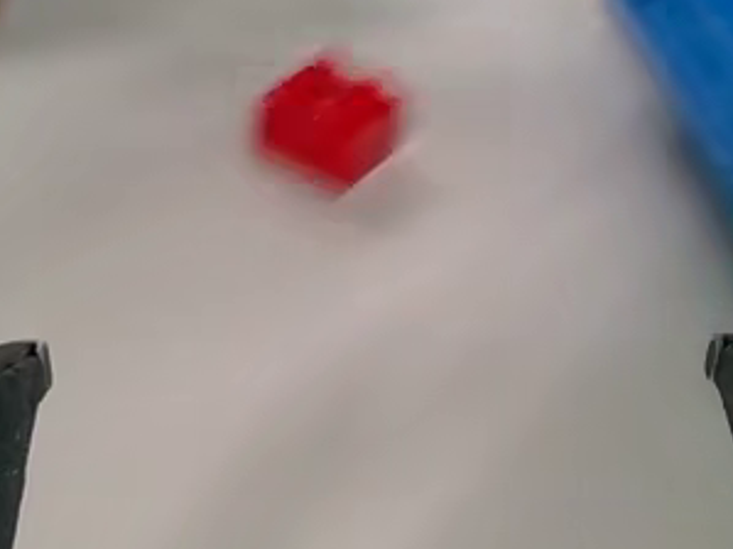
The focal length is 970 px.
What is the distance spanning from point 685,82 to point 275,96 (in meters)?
0.115

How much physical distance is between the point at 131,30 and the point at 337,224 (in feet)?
0.383

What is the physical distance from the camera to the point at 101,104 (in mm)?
293

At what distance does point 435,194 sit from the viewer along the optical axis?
0.277 m

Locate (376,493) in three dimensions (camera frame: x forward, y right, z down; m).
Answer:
(0.199, 0.002, 0.045)

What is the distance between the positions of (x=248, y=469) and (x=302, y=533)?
0.061 ft

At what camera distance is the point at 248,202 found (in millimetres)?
267

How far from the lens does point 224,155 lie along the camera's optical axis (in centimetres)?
28.1

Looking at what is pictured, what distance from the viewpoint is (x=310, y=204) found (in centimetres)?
26.9

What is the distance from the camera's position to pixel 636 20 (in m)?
0.308

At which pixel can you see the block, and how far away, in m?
(327,121), 0.264 m

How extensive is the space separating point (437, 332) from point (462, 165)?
2.81 inches

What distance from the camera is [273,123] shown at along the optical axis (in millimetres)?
272

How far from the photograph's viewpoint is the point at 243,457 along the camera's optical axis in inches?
7.96

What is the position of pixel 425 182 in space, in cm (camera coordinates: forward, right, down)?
(28.2, 1.7, -2.6)
